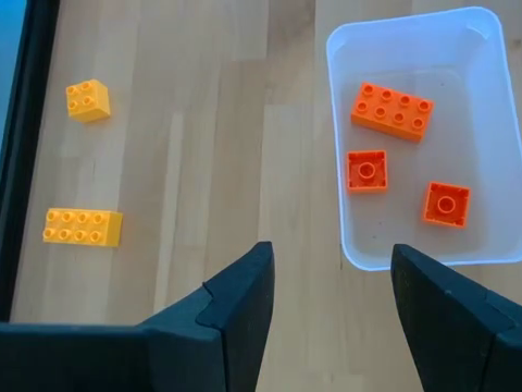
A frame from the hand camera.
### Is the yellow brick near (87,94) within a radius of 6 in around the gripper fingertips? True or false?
false

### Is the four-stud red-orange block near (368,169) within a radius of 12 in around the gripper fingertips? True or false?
true

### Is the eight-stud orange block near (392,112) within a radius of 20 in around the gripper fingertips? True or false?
true

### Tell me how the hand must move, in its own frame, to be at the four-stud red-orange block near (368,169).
right: 1.8 in, down: 0.9 in, forward: 7.7 in

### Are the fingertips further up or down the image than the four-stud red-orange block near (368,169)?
down

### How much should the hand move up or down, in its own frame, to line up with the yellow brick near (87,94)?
up: 1.4 in

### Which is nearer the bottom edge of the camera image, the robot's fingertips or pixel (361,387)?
pixel (361,387)

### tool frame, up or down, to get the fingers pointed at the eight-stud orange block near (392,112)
up

